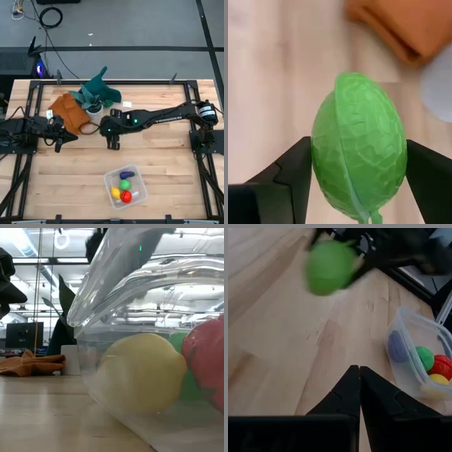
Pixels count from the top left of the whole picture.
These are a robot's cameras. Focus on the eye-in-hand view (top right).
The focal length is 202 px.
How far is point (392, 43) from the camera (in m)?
0.230
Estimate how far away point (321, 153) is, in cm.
9.0
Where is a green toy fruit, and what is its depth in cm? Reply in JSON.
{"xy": [358, 146], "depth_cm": 8.8}
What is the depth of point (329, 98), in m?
0.100
